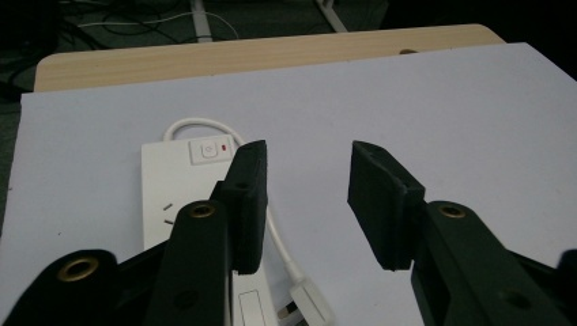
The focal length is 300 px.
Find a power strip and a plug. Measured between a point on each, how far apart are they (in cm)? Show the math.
Power strip: pixel (185, 163), depth ~ 26.7 cm
Plug: pixel (309, 300), depth ~ 20.9 cm
Difference across the image ~ 14.5 cm
Depth difference = 26.7 - 20.9 = 5.8 cm
Total distance = sqrt(difference across the image**2 + depth difference**2) = sqrt(14.5**2 + 5.8**2) = 15.6 cm
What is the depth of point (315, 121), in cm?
35.6
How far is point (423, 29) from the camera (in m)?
0.57
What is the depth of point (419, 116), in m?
0.39
